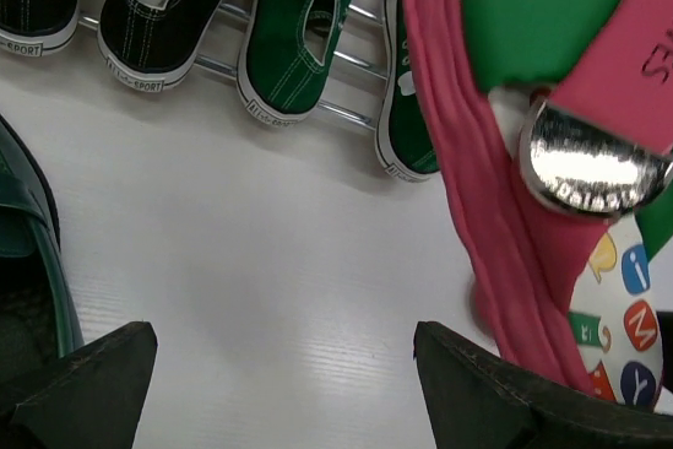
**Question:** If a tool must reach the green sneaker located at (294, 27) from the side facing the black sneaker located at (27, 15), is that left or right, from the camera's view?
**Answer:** Left.

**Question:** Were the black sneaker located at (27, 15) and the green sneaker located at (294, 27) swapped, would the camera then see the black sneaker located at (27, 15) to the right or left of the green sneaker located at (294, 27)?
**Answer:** Right.

